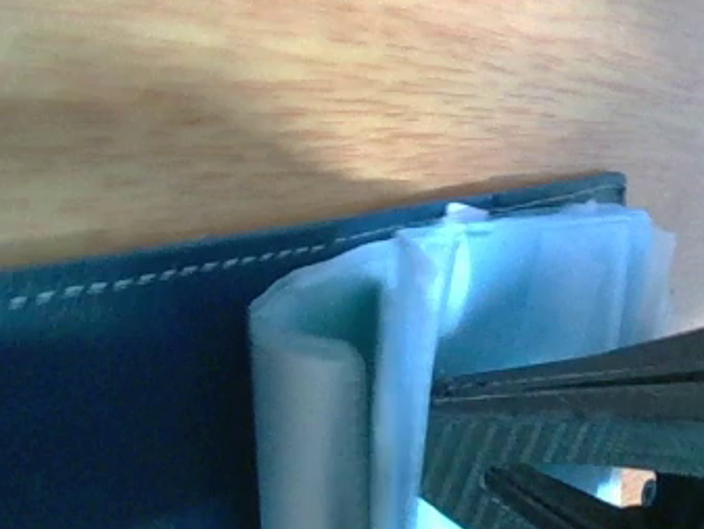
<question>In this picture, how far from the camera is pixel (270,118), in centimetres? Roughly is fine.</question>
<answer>11 centimetres</answer>
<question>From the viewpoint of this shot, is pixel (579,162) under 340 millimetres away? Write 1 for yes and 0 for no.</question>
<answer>1</answer>
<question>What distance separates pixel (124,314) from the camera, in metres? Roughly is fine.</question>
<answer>0.10 metres</answer>
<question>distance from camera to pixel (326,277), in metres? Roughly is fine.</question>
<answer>0.12 metres</answer>
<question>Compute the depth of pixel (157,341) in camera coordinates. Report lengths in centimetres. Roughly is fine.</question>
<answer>11 centimetres</answer>
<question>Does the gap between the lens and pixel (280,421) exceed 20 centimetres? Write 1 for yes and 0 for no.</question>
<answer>0</answer>
